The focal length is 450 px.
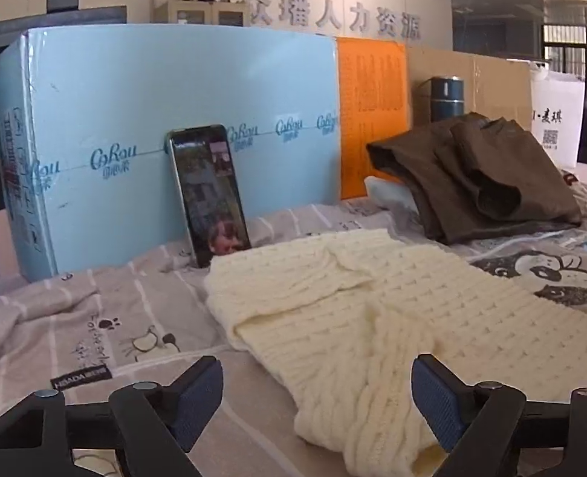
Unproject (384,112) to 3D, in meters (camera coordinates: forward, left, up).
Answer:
(0.792, -0.163, 0.232)

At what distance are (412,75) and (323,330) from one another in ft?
2.124

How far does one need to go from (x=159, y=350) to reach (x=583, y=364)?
0.302 metres

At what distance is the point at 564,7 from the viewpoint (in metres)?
4.617

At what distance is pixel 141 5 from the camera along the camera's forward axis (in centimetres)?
352.8

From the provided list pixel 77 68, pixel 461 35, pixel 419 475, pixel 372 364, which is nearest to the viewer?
pixel 419 475

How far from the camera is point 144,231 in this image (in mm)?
464

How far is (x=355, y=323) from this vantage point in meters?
0.329

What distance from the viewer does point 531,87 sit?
0.998 meters

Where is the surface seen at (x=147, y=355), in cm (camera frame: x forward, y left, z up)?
(31.8, 11.0, -8.6)

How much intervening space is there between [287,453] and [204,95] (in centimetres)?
39.9

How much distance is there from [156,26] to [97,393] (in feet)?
1.186

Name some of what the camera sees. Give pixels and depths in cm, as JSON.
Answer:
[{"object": "bedsheet", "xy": [15, 347], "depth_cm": 30.5}]

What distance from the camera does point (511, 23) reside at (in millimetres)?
5279

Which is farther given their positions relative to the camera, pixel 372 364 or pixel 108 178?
pixel 108 178

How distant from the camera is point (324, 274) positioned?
0.397m

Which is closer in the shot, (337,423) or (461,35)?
(337,423)

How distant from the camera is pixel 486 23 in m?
5.505
